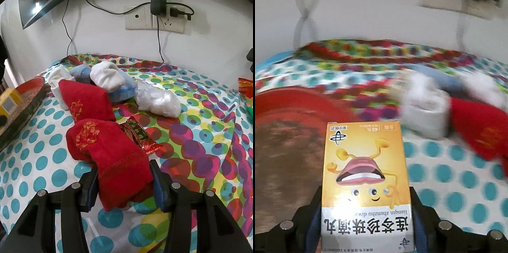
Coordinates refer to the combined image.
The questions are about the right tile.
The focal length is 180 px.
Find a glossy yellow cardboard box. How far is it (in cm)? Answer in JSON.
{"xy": [366, 185], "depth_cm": 9.9}
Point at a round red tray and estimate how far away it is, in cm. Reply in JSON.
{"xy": [257, 174], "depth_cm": 21.2}
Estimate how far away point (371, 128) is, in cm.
11.8
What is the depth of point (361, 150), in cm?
11.0
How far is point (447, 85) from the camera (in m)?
0.211
